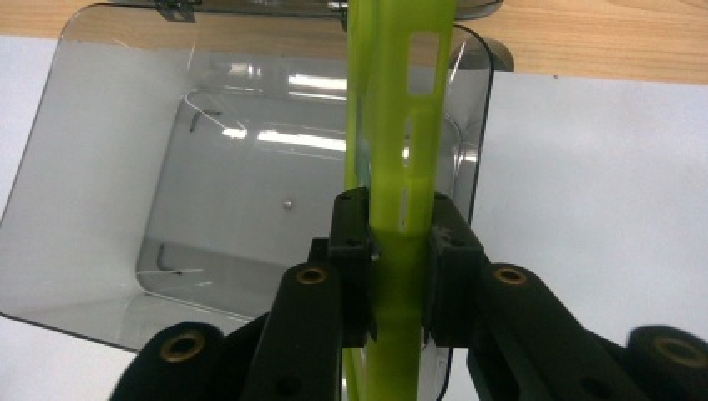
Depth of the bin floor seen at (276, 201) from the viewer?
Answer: 267 millimetres
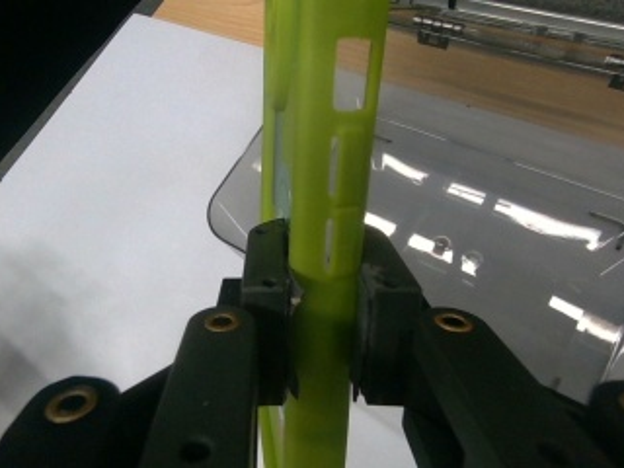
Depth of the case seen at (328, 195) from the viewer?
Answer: 79 millimetres
